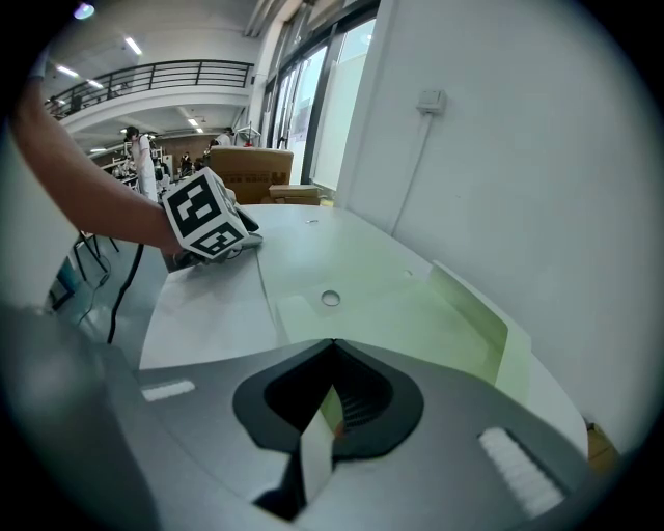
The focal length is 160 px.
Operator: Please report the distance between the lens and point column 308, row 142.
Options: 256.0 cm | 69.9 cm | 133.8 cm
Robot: 133.8 cm
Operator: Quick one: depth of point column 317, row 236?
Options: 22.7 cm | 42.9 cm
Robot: 42.9 cm
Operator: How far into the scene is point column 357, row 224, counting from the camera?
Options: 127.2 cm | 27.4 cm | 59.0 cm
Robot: 59.0 cm
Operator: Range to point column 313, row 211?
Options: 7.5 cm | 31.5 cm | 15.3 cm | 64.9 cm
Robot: 64.9 cm
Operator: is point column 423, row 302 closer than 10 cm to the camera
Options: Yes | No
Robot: No
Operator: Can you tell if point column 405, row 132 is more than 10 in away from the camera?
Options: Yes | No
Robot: Yes
